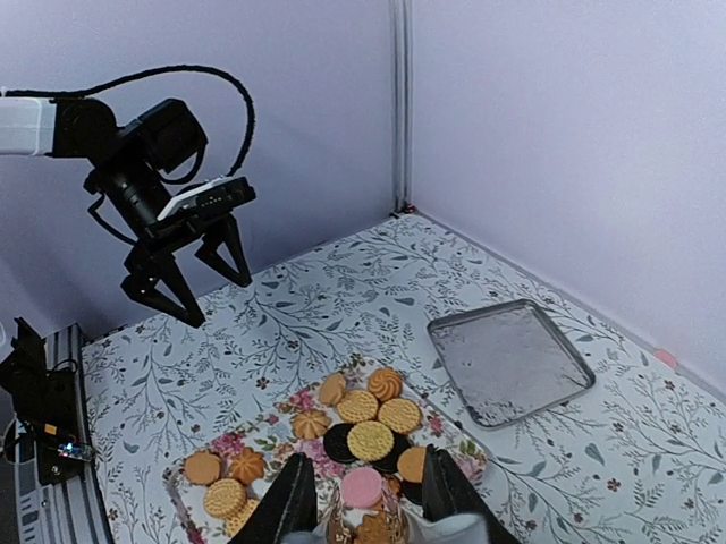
- 3D dist pixel 317,68 to pixel 567,482: 719 mm.
- spatial distance pixel 28,262 to pixel 438,127: 782 mm.
- d(pixel 636,288, pixel 288,350): 521 mm.
- distance camera to pixel 28,262: 467 mm.
- camera-to-pixel 567,482 distance: 329 mm.
- pixel 317,68 depth (from camera): 622 mm.
